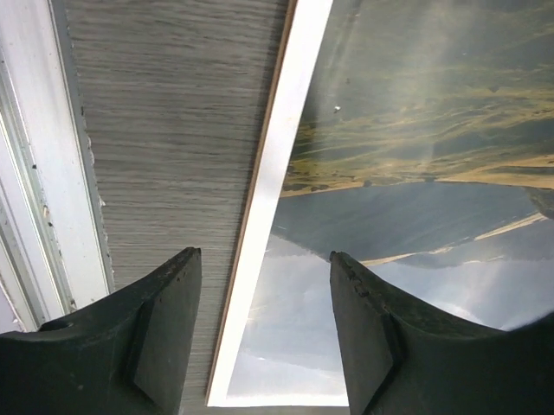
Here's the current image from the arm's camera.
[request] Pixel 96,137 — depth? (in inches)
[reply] Roughly 5.9 in
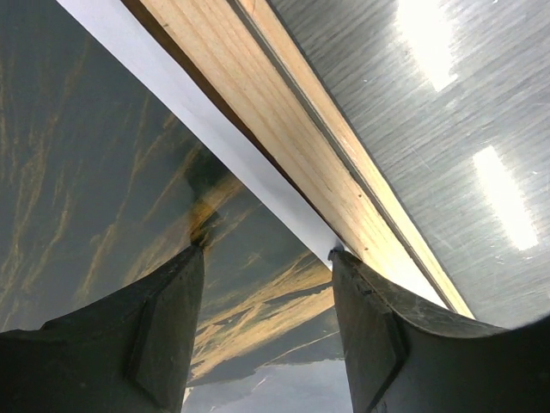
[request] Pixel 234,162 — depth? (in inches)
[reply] Roughly 4.8 in
